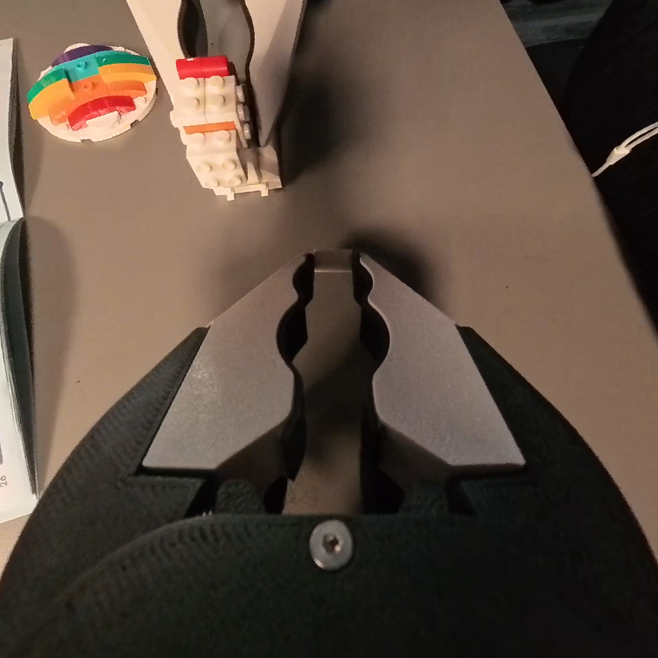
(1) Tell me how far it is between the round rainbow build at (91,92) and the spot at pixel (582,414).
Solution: Around 26.9 centimetres
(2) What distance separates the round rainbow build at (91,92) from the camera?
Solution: Around 17.6 centimetres
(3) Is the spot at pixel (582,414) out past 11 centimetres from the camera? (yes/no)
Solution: Yes
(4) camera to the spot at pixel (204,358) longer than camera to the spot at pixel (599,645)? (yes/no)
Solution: Yes
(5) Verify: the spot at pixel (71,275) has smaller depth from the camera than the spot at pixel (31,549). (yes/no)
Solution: No
